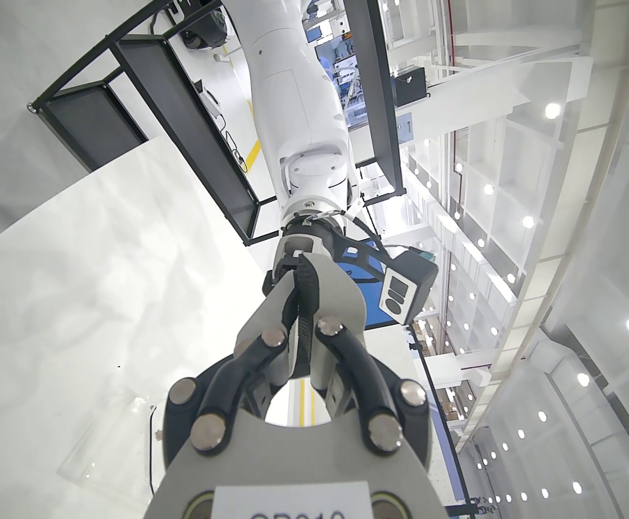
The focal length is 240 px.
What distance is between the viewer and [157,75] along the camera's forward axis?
69.1 cm

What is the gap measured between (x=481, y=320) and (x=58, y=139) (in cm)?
588.9

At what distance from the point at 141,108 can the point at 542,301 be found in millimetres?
4558

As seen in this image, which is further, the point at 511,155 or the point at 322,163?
the point at 511,155

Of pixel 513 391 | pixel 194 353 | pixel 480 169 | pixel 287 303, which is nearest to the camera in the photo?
pixel 287 303

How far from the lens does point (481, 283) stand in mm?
4021

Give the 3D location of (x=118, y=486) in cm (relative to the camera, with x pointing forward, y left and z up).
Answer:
(21.4, 18.4, -22.0)

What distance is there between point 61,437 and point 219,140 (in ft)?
3.451

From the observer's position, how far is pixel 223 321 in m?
0.440

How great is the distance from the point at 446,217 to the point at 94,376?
5.360 m

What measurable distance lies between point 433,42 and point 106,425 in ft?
16.331

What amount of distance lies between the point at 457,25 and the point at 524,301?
12.852 feet

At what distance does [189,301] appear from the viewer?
1.228 ft

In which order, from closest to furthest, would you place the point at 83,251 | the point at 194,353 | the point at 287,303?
the point at 287,303 → the point at 83,251 → the point at 194,353

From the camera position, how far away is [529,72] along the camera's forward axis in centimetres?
210.0

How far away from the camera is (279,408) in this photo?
543 millimetres

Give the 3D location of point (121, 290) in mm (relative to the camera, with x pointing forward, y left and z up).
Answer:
(275, 219, -36)

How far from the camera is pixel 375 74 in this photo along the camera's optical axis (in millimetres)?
605

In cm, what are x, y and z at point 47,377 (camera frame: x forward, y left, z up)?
(18.9, 22.3, -10.0)

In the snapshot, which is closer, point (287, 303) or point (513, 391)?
point (287, 303)

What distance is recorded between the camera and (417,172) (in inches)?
205.15

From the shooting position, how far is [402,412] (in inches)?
2.54

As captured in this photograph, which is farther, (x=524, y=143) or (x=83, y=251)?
(x=524, y=143)
